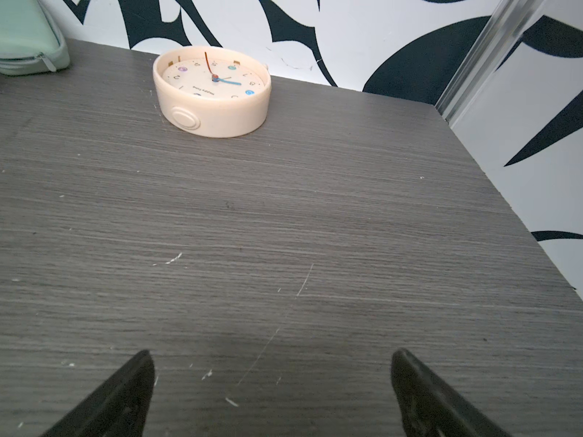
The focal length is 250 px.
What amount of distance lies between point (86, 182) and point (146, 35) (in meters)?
0.295

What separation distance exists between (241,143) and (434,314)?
0.222 metres

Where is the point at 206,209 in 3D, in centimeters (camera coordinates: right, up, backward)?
(-6.9, 0.7, -19.3)

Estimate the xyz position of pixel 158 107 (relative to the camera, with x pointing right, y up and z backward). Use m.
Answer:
(-0.149, 0.117, -0.266)

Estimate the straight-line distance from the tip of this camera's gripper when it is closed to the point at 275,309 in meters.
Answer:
0.063

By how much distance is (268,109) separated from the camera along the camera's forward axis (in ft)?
1.028

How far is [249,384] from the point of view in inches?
5.09

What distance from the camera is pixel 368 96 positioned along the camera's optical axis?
392 mm

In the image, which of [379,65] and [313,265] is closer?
[313,265]

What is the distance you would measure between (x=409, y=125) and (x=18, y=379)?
437 mm

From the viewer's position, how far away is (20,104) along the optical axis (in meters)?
0.227

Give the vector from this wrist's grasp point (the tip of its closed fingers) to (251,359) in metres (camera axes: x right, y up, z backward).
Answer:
(-0.016, -0.024, -0.042)

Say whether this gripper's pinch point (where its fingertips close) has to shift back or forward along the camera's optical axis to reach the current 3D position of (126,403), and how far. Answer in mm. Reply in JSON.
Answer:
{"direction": "back", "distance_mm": 22}

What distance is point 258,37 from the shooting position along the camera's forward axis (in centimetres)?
37.1

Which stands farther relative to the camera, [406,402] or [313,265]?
[313,265]

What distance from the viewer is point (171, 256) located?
0.163 metres

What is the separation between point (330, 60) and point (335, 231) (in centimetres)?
31.3

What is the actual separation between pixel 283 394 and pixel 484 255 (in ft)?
0.699

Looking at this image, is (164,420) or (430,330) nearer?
(164,420)

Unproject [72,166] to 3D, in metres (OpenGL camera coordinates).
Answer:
(-0.182, 0.040, -0.192)

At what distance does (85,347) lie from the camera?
123 millimetres

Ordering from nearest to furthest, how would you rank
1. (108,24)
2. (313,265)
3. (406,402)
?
(406,402) < (313,265) < (108,24)

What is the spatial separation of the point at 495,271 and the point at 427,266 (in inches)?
2.62

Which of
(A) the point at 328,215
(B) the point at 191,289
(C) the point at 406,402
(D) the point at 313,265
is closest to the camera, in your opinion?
(C) the point at 406,402

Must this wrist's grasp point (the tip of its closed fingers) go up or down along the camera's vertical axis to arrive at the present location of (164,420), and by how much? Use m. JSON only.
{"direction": "down", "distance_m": 0.040}

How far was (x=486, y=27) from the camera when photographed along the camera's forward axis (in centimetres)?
37.9

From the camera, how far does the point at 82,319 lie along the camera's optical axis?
0.130 metres
